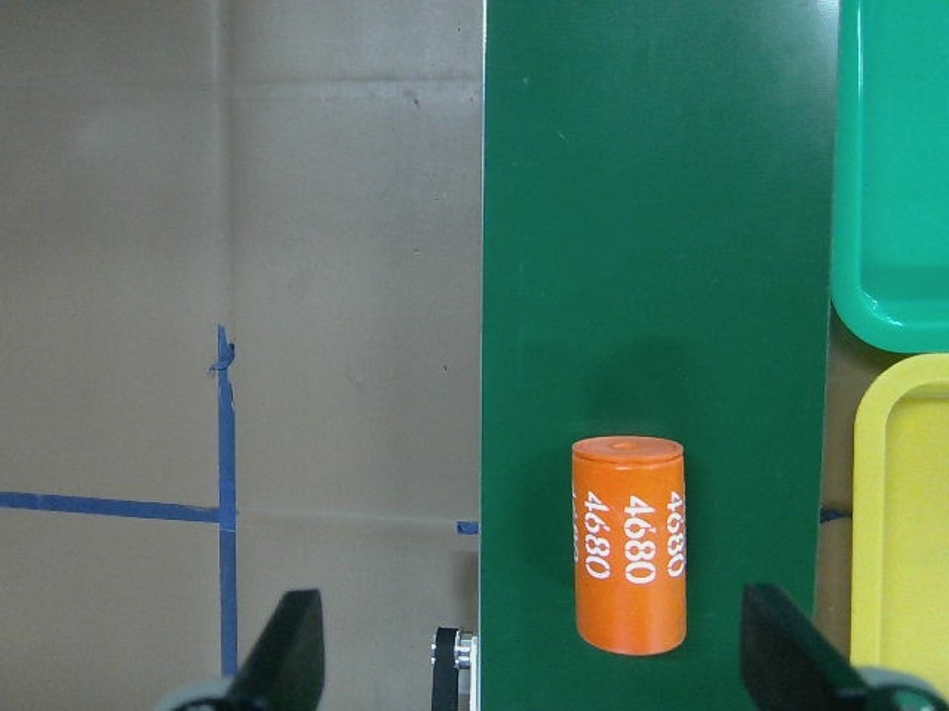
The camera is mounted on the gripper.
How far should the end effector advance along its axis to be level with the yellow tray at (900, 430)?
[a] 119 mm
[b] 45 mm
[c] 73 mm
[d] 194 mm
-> d
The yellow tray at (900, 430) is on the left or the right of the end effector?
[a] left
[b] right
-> b
